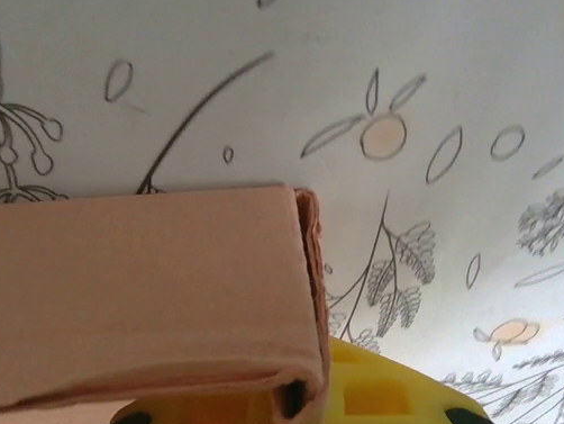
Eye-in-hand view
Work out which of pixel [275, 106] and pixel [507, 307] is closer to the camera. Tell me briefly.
Comparing how far pixel [275, 106] and pixel [507, 307] are from the camera, the nearer is pixel [275, 106].

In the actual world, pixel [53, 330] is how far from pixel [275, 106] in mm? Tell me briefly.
A straight line from pixel [53, 330] to pixel [275, 106] would be 45 millimetres long.

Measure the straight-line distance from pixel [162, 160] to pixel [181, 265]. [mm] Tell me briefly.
From pixel [162, 160] to pixel [181, 265] it is 17 millimetres.

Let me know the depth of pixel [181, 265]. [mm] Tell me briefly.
The distance between the lens and pixel [181, 265] is 67 millimetres.

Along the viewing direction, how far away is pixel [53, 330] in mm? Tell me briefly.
The range from the camera to pixel [53, 330] is 63 millimetres.

